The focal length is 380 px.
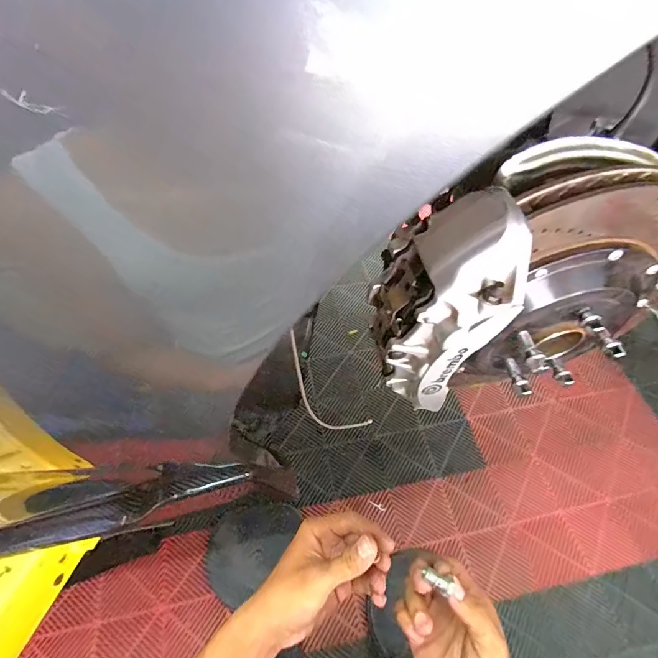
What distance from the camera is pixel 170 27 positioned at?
42.8 cm

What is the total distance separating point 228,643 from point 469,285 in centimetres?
35.8

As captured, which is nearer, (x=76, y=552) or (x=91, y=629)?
(x=76, y=552)

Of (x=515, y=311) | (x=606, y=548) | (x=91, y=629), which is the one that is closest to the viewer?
(x=515, y=311)

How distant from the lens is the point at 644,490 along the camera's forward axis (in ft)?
4.702

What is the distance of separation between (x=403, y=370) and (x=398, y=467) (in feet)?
3.482

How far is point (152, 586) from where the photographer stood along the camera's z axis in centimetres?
120.4

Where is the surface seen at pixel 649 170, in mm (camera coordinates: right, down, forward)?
(294, -146, 351)

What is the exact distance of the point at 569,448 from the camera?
1424 millimetres

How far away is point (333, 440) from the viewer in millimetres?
1460

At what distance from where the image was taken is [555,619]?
1.149 metres

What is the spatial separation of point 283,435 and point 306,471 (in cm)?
15.9

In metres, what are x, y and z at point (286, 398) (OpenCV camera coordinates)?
(-0.166, 0.270, 1.495)

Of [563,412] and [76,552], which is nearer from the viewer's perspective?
[76,552]

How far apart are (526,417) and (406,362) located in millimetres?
1298

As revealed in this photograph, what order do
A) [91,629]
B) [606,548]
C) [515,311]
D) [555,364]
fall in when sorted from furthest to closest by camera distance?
[606,548] > [91,629] > [555,364] > [515,311]

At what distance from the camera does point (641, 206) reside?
0.351m

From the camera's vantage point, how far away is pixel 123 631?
1155 millimetres

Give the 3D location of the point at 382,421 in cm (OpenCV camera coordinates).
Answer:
(20.7, 35.8, 147.6)

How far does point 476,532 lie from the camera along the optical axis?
130.2 cm

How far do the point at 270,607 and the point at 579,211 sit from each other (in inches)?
16.79

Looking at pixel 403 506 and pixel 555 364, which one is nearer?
pixel 555 364

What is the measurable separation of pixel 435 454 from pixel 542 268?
3.911 feet
